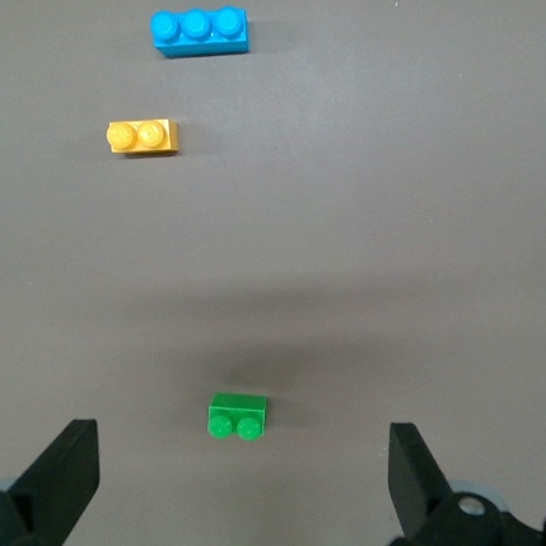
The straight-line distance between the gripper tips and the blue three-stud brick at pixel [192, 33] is 0.425 m.
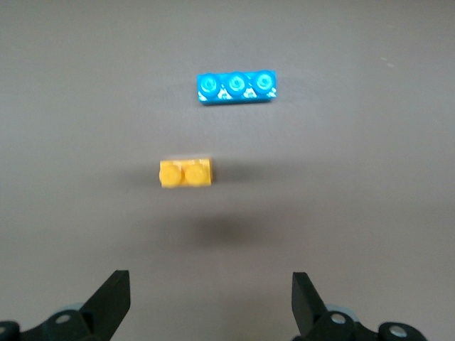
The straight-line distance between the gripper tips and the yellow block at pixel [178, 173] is 0.189 m.
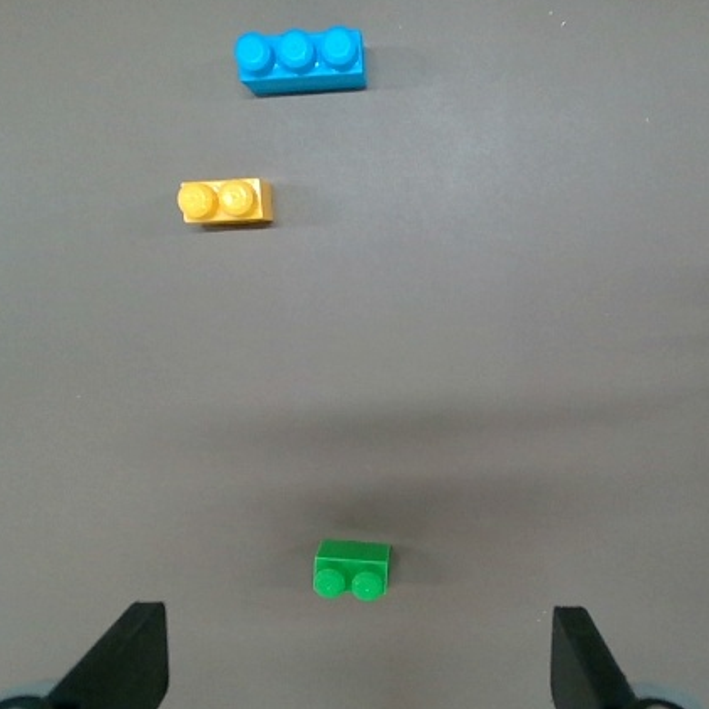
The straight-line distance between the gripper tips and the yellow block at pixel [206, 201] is 0.408 m.
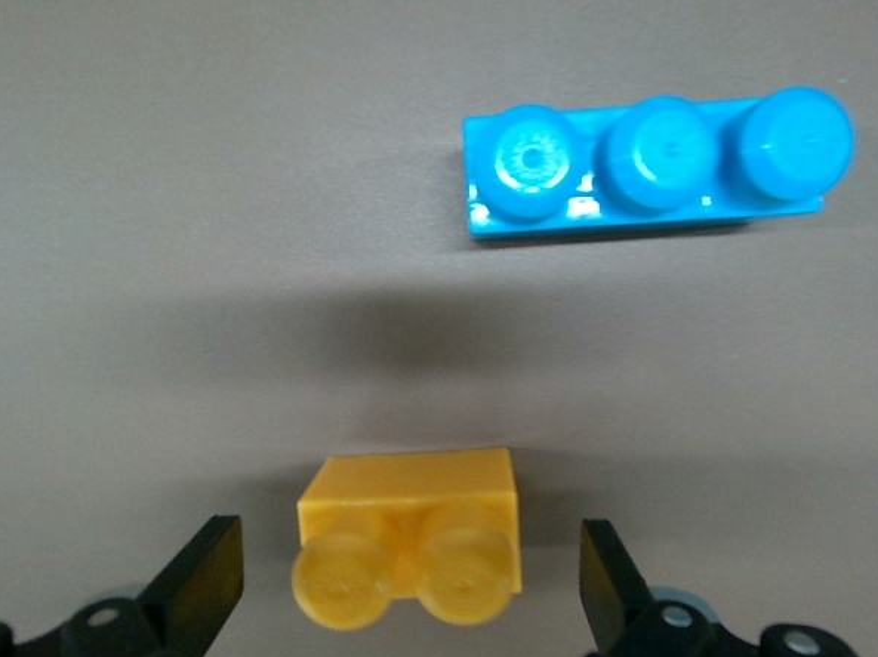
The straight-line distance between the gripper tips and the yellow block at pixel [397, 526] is 0.005 m.
